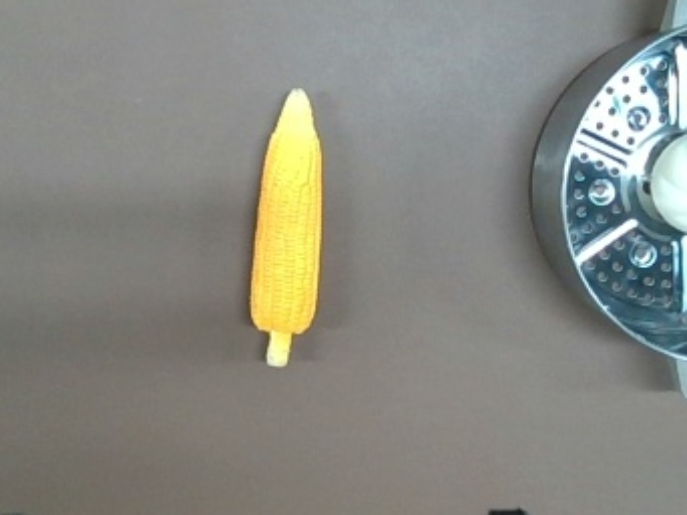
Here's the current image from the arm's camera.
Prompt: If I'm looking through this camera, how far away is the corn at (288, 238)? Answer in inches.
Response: Approx. 22.3in

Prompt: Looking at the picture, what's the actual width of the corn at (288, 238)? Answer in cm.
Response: Approx. 4.6cm

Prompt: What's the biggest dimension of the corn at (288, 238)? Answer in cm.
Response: Approx. 21.1cm

